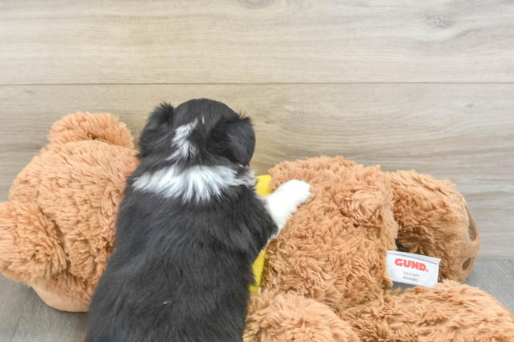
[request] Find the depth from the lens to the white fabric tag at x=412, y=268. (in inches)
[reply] Roughly 22.1 inches.
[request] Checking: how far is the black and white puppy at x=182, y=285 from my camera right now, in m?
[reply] Roughly 0.483 meters.
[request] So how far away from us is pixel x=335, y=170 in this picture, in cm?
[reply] Roughly 56.1 centimeters.
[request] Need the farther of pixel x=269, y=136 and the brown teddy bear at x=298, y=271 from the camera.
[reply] Pixel x=269, y=136.
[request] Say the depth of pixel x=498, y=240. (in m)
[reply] Roughly 0.692 meters.
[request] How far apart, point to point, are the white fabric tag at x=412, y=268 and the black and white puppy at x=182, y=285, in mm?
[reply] Roughly 202 millimeters.
